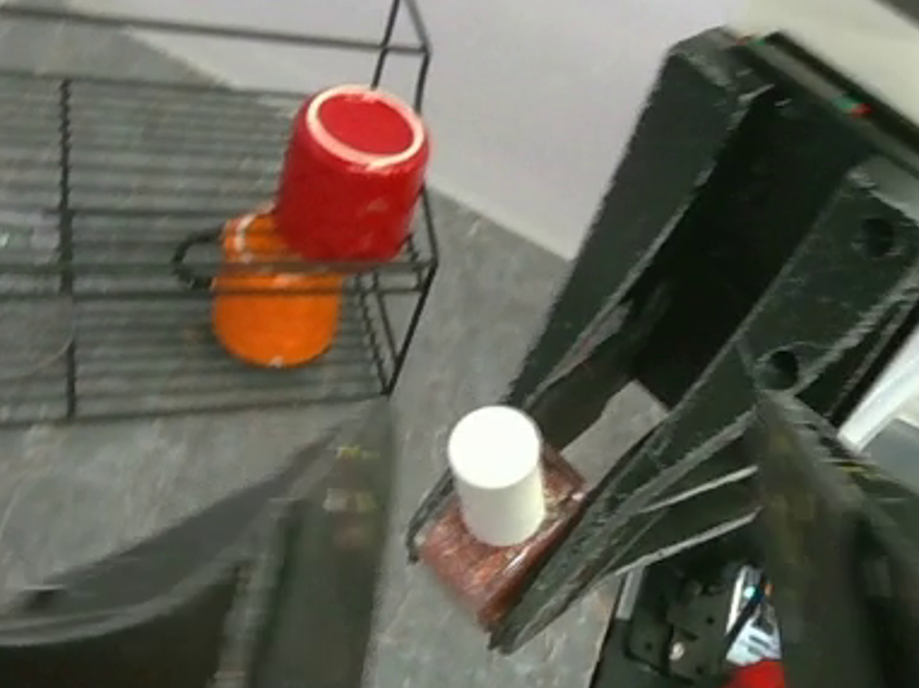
If the white cylindrical cap at column 494, row 441 and the orange cup at column 275, row 313 were each packed in a box cut exactly to size, which box would the white cylindrical cap at column 494, row 441 go into, the smaller box or the bigger box?
The smaller box.
Which sideways nudge to the white cylindrical cap at column 494, row 441 is the risky one with the orange cup at column 275, row 313 nearby, left or right from the camera's view?
Left.
In a selfie-style mirrored version of this photo, is the orange cup at column 275, row 313 on the left side?
No.
Is the claim 'the white cylindrical cap at column 494, row 441 is nearer the camera than the orange cup at column 275, row 313' true?
Yes.
Would the red cup at column 357, row 157 slide through a gap that the white cylindrical cap at column 494, row 441 only barely fits through?
No.
